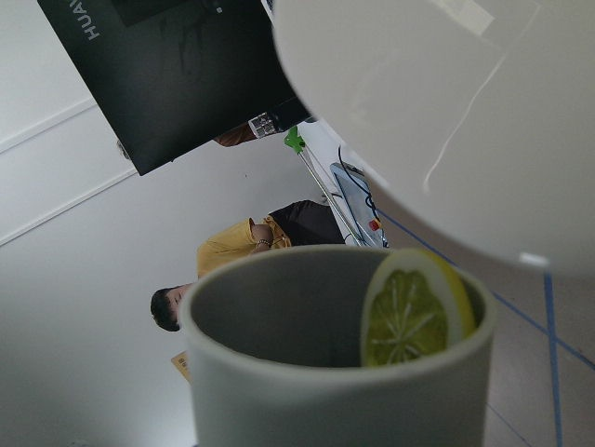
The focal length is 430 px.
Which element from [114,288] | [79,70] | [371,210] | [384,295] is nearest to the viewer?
[384,295]

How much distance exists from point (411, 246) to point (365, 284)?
2.162 feet

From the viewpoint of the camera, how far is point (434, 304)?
0.126m

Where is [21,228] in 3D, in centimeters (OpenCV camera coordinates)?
(-160.2, 3.8, 248.1)

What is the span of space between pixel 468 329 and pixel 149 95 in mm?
681

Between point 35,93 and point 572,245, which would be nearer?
point 572,245

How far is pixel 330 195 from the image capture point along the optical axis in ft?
4.692

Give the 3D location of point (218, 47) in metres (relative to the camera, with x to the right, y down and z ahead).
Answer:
(-0.132, -0.289, 0.711)

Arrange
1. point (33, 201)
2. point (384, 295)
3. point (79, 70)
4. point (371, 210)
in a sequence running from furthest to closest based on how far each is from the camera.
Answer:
point (33, 201)
point (371, 210)
point (79, 70)
point (384, 295)

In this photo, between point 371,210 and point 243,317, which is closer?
point 243,317

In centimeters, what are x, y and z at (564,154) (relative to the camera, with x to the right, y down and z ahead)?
(9.6, -2.5, 15.5)

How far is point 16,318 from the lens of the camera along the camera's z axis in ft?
8.618

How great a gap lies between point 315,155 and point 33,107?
1.780 m

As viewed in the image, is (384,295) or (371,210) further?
(371,210)

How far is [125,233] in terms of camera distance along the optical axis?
2669 mm

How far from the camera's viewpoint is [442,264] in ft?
0.430

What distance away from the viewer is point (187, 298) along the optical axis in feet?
0.425

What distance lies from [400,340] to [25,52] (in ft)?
8.972

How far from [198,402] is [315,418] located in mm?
35

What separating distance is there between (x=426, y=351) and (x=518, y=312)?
50.7 centimetres

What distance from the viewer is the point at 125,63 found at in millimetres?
675

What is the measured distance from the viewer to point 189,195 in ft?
8.892

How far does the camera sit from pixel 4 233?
97.08 inches
